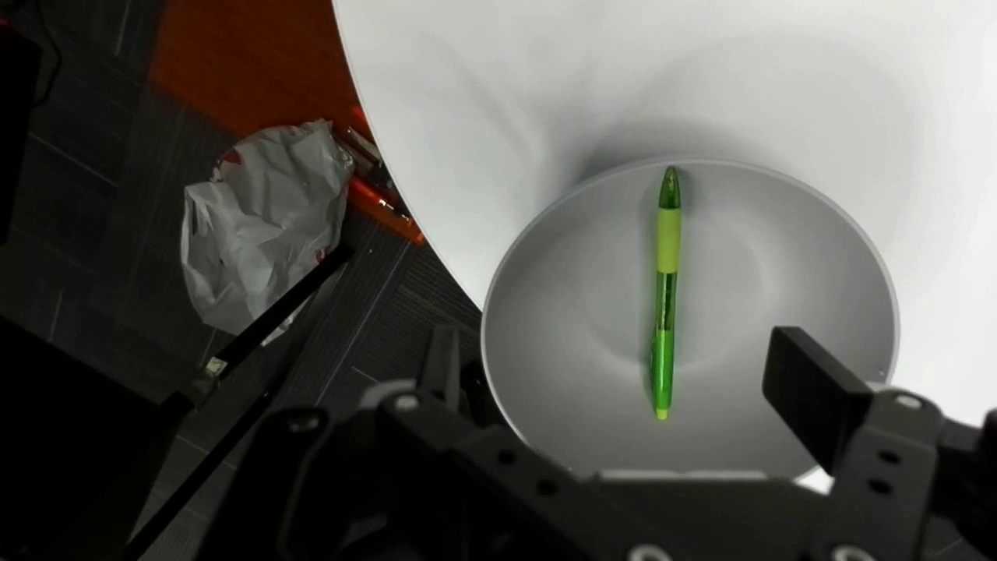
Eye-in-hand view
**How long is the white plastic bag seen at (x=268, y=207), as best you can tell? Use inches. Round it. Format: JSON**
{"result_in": 14}

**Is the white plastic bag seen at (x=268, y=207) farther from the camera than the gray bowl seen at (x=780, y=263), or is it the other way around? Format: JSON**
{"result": "white plastic bag"}

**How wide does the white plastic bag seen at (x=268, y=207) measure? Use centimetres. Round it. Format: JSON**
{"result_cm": 23}

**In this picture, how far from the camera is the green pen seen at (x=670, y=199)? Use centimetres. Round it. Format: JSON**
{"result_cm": 26}

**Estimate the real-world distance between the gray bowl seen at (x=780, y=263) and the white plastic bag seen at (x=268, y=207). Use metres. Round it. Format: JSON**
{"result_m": 0.80}

